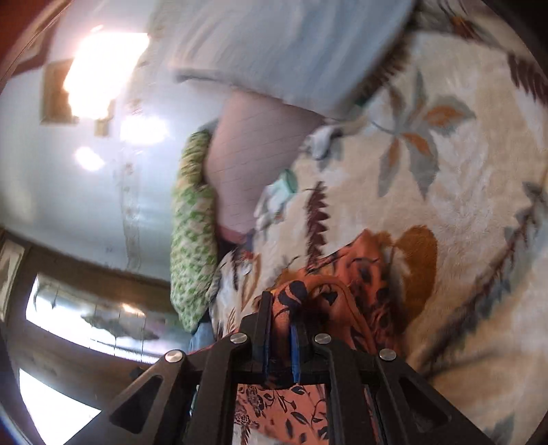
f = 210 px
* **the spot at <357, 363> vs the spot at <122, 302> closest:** spot at <357, 363>
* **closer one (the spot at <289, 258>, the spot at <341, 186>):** spot at <341, 186>
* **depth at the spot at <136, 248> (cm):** 114.3
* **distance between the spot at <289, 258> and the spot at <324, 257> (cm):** 10.6
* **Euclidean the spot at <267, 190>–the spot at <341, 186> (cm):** 22.6
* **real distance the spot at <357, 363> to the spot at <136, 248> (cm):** 143.3
